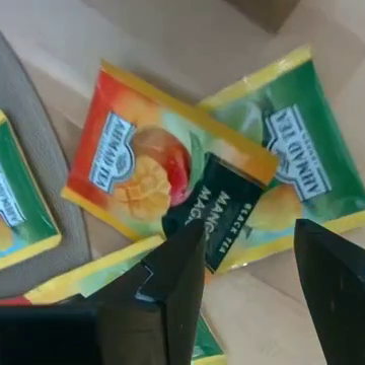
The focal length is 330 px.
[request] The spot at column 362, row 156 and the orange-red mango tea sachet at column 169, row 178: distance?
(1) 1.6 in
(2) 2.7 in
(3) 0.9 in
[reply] (2)
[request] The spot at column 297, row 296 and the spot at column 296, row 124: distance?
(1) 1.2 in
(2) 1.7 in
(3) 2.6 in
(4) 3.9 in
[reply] (3)
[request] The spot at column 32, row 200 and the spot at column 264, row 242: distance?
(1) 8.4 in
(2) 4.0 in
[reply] (2)
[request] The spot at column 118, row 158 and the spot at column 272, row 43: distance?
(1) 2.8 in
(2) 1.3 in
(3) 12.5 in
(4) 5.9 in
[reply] (1)
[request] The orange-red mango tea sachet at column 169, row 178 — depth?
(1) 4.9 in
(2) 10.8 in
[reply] (1)
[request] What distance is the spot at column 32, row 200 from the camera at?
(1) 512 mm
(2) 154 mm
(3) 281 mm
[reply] (2)
